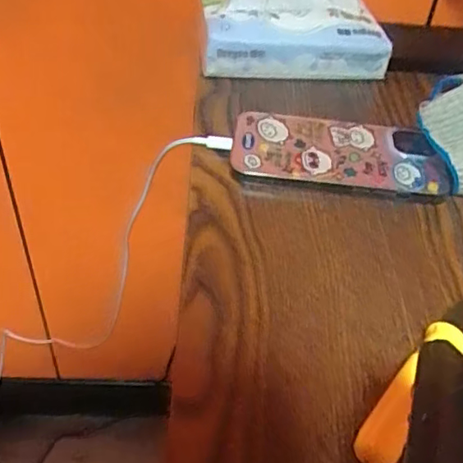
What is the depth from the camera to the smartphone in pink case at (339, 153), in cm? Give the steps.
Opposite edges: (231, 141), (447, 166)
True size parallel to the image plane ~ 14.5 cm
Size in pixels = sqrt((447 - 231)**2 + (166 - 141)**2) = 217 px
Focal length ~ 570 px
Distance from the camera = focal length * true size / size in pixels = 570 * 14.5 / 217 = 38.1 cm
